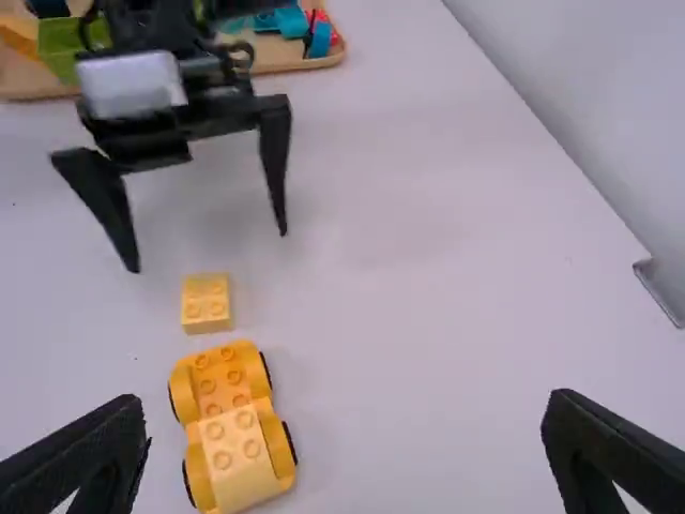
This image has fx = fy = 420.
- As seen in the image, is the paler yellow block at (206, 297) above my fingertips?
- Yes.
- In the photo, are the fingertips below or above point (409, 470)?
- In the photo, the fingertips are above point (409, 470).
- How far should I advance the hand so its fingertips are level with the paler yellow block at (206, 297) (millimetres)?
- Close to 182mm.
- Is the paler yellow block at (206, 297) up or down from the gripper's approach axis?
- It's down in the gripper's frame.
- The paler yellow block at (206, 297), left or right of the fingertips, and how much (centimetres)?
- 9.8cm left or so.
